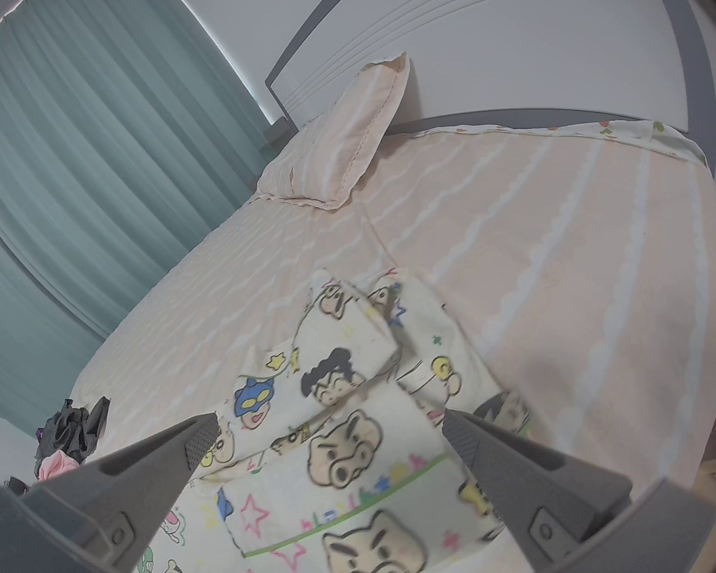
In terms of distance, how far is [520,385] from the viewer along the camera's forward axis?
0.135 metres

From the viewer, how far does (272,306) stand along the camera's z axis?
30.8 cm

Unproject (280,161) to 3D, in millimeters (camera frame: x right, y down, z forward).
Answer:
(-271, -461, 790)

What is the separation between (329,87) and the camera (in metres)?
0.707

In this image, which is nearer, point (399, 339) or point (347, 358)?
point (347, 358)

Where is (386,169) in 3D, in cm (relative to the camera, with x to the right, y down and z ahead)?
(6.4, -24.2, 47.7)

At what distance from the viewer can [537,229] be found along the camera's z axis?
0.699 feet

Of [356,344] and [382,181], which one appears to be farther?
[382,181]

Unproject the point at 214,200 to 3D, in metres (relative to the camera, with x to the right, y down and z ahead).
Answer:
(-0.868, -0.542, 1.277)

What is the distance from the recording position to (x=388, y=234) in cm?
31.6

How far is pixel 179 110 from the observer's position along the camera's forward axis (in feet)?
3.146

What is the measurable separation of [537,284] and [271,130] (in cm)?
158.6

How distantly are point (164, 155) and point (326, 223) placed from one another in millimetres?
1350

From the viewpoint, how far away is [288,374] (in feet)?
0.653

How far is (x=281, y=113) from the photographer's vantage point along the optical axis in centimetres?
111.3

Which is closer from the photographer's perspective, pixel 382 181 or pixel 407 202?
pixel 407 202

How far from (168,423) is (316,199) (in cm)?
49.8

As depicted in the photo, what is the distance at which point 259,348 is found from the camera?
23.6 cm

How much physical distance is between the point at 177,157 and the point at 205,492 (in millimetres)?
1590

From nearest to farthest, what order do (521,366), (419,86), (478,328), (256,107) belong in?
(521,366), (478,328), (419,86), (256,107)

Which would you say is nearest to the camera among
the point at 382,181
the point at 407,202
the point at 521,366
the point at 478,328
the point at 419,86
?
the point at 521,366

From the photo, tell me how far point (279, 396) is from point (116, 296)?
5.418ft

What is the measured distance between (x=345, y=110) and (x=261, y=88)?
1023 millimetres
